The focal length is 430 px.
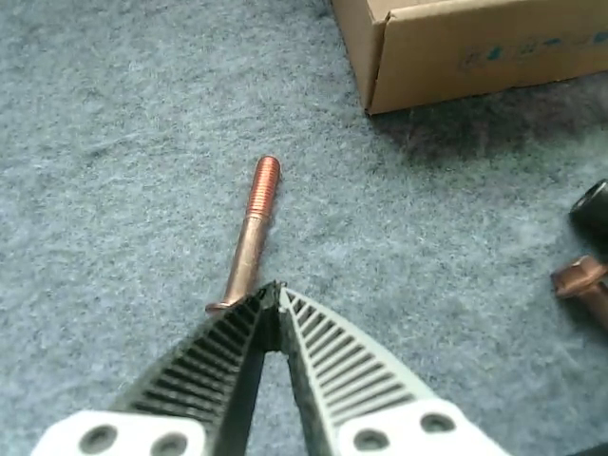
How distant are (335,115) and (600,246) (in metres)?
0.118

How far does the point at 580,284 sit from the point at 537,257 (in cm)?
2.0

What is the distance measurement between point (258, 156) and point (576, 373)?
5.74 inches

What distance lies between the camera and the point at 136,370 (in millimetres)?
158

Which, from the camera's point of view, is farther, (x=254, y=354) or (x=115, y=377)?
(x=115, y=377)

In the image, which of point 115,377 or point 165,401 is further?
point 115,377

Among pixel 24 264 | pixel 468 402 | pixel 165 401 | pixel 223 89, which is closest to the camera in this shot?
pixel 165 401

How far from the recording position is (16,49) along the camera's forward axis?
0.217 metres

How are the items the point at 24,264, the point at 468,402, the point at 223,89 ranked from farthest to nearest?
the point at 223,89, the point at 24,264, the point at 468,402

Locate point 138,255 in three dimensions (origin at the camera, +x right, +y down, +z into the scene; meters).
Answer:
(-0.067, 0.011, 0.173)

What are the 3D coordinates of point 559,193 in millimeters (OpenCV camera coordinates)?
(103, -14, 173)

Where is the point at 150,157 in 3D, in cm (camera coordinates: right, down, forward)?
(-6.8, -3.1, 18.9)

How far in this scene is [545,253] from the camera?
0.165 meters

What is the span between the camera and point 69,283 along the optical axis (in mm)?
170

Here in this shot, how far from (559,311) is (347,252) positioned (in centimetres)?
8.0

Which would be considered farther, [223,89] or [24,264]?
[223,89]

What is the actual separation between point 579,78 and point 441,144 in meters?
0.072

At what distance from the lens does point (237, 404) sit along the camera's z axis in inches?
3.44

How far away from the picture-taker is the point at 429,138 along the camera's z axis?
18.5cm

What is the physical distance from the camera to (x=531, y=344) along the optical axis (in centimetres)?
15.3

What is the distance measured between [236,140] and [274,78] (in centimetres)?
3.7

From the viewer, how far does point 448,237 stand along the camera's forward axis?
0.553 ft

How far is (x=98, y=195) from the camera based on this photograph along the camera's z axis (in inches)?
7.23
